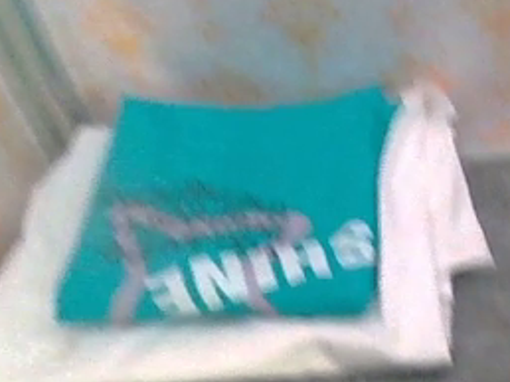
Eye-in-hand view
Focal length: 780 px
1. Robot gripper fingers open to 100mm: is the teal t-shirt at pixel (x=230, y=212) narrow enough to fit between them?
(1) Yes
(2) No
(2) No
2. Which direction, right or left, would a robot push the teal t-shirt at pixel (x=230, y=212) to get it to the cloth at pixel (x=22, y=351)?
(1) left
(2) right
(1) left
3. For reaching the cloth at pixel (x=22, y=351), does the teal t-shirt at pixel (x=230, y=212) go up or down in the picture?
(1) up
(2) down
(2) down
